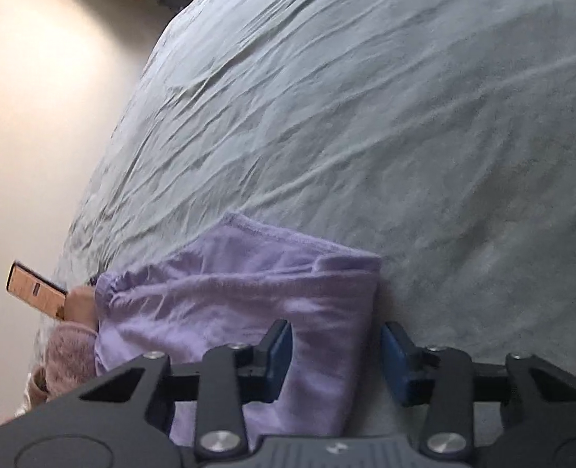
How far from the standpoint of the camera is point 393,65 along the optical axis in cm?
22.8

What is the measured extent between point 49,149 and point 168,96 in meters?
1.386

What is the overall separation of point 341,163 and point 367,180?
0.094ft

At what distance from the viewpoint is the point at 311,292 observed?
0.506 ft

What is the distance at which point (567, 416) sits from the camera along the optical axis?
5.3 centimetres

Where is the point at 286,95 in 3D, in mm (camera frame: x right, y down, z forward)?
(-3, -119, 320)

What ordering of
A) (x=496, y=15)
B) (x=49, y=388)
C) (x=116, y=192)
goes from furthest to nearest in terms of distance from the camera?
(x=116, y=192)
(x=49, y=388)
(x=496, y=15)

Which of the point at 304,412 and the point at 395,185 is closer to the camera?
the point at 304,412

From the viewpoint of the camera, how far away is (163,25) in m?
2.289

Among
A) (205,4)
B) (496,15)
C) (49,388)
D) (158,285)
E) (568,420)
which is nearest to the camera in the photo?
(568,420)

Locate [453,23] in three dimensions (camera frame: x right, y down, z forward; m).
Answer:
(0.100, -0.133, 0.200)

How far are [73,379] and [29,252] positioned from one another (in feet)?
5.062

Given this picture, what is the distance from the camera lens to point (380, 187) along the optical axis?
7.55 inches

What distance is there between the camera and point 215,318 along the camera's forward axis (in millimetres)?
206

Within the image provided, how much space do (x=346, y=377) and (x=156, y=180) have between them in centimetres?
46.5

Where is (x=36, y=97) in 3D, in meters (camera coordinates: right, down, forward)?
(-1.387, -0.729, 1.683)

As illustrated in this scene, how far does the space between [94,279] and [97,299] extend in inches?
7.97

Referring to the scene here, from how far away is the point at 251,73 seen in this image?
422 millimetres

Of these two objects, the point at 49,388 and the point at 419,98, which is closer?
the point at 419,98

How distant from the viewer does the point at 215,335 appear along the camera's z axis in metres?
0.199

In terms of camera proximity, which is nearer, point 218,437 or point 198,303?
point 218,437

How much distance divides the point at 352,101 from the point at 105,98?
7.098 ft

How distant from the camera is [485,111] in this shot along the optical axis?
157 mm
